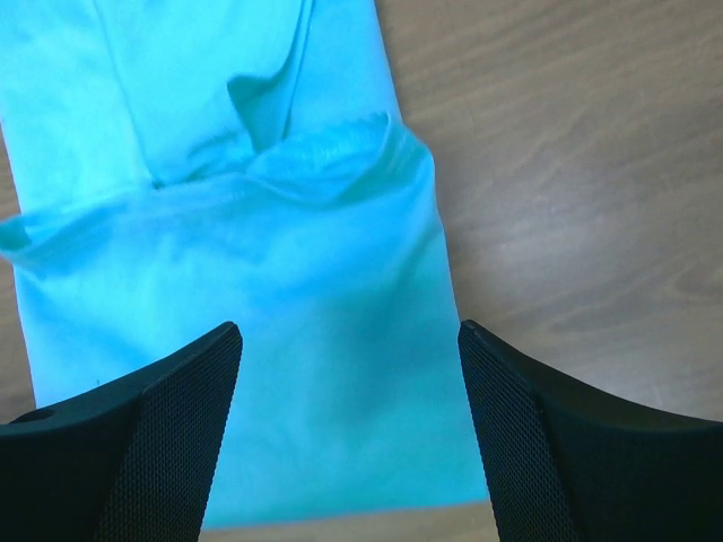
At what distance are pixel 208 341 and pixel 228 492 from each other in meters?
0.126

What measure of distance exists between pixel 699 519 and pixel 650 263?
0.181m

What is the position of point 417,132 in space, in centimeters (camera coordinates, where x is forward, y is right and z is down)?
(21.8, 2.6, -6.9)

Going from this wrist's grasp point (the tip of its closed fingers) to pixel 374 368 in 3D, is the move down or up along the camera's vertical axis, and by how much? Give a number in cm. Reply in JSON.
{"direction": "down", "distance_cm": 2.3}

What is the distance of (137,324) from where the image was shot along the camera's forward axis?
23.0 cm

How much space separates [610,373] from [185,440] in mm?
185

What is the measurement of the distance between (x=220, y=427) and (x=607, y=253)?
179mm

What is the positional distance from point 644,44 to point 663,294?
0.113 m

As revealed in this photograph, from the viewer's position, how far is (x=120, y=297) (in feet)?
0.760

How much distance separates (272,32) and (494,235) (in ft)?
0.484

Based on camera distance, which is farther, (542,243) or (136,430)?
(542,243)

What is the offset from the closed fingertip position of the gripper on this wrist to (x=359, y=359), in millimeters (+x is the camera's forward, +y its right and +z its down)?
(49, 4, 19)

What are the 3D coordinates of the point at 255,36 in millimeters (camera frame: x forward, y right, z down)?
(219, -54, -118)

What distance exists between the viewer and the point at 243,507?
0.698 feet

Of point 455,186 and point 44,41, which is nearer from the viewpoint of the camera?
point 455,186

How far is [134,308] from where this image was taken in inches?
9.07

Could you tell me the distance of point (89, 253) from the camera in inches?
9.14

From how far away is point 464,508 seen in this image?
21.7 cm

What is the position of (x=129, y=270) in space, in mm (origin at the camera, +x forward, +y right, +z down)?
(228, -122, -2)

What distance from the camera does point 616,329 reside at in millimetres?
202

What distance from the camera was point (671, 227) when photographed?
0.197 meters

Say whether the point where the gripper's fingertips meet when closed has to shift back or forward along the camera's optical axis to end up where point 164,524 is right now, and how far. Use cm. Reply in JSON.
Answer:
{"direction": "back", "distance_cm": 5.6}

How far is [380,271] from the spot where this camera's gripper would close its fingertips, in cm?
5.1

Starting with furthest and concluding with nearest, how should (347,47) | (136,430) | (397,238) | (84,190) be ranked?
(84,190) → (347,47) → (397,238) → (136,430)

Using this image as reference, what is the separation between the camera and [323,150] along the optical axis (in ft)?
0.648

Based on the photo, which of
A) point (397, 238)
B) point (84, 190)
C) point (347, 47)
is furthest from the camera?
point (84, 190)
